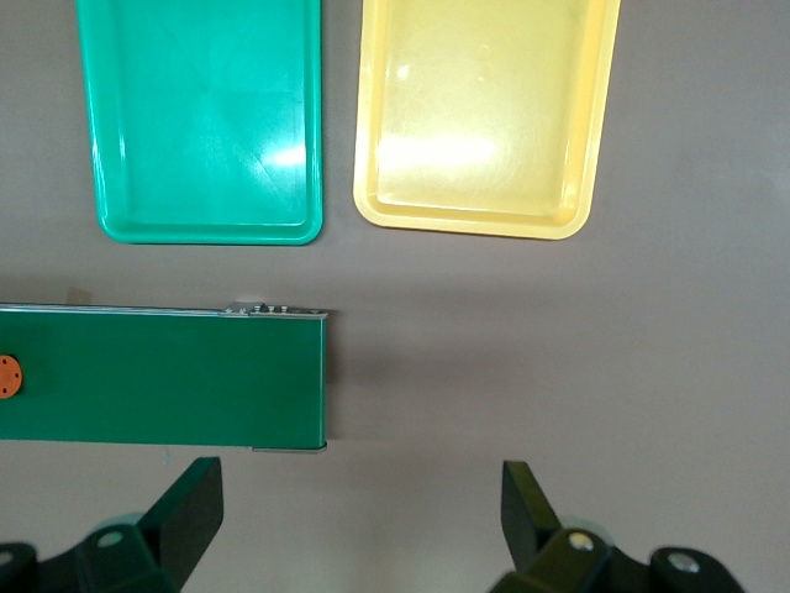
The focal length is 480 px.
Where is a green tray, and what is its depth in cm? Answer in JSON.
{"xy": [204, 87], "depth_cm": 53.0}
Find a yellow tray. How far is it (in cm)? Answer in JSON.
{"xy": [484, 93], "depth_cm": 53.2}
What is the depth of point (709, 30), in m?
0.522
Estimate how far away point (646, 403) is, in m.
0.601
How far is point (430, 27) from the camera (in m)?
0.518
